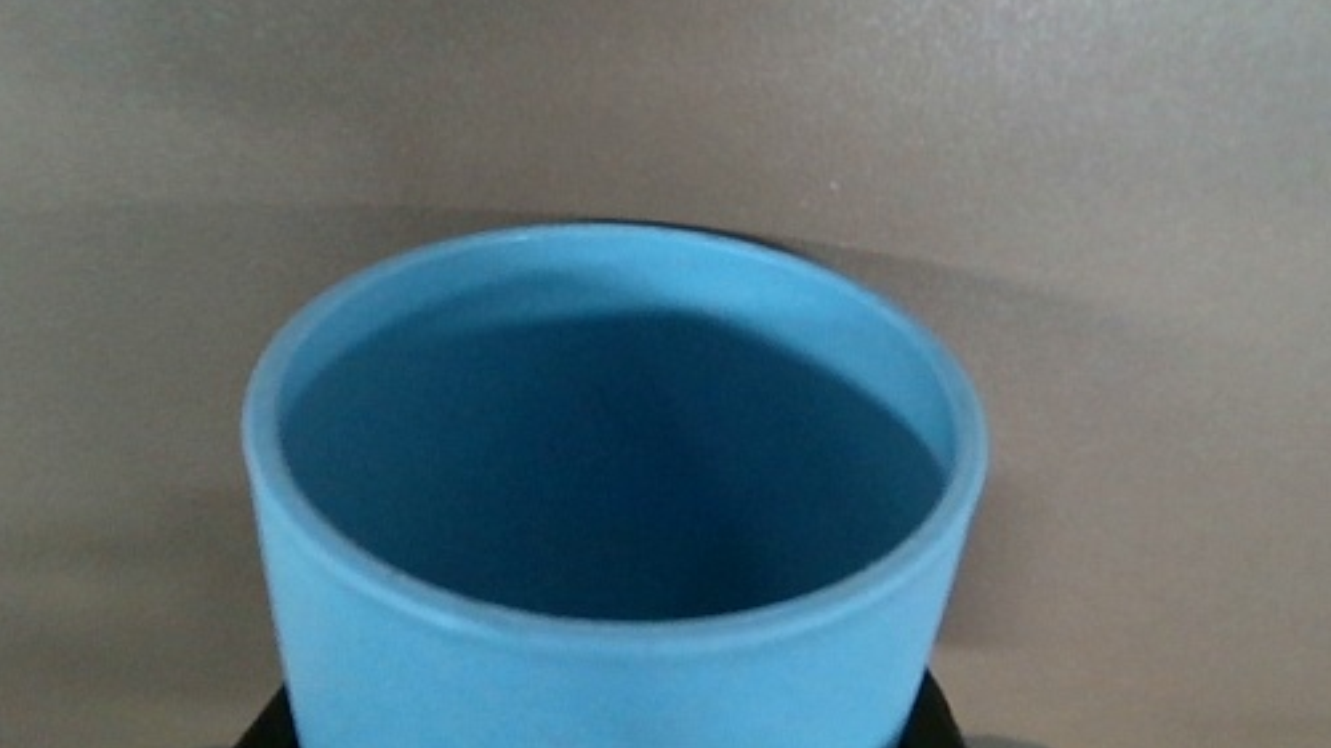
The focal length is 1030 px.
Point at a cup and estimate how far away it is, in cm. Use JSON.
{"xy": [618, 496], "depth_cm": 15.7}
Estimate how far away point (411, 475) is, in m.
0.140
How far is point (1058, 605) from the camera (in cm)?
16.2
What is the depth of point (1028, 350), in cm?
14.7
